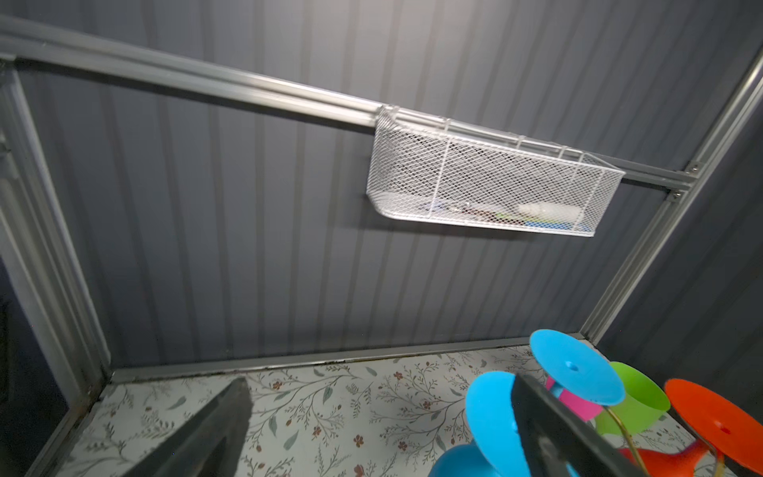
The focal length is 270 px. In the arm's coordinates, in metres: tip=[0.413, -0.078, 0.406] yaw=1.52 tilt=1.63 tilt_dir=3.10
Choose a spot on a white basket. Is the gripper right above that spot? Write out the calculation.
White basket: pixel (443, 176)
Going straight down, the gripper lands: below the picture
Error right in the picture ≈ 0.079 m
Error up in the picture ≈ 0.273 m
Picture right, in the arm's axes = (cos(yaw), sin(yaw)) = (cos(1.52), sin(1.52)) = (0.051, 0.999)
Picture up, in the arm's axes = (-sin(yaw), cos(yaw)) = (-0.999, 0.051)
Move = error right × picture right + error up × picture up = 0.079 × (0.051, 0.999) + 0.273 × (-0.999, 0.051) = (-0.269, 0.093) m
New position = tip + move = (0.413, -0.078) + (-0.269, 0.093) = (0.144, 0.015) m
Distance to move = √((-0.269)² + 0.093²) = 0.285 m
Lined up (within 0.02 m)? 0.285 ≥ 0.02, so no
